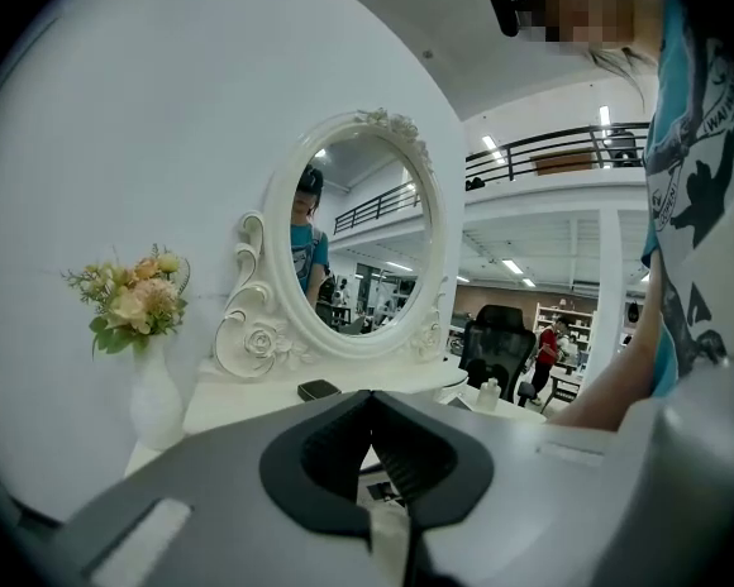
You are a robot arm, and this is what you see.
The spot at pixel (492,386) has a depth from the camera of 19.7 inches.
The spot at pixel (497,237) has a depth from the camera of 120.0 inches.
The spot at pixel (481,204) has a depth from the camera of 93.0 inches.
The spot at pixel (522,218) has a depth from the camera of 79.8 inches.
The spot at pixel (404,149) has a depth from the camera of 19.8 inches.
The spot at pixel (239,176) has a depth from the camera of 11.6 inches.
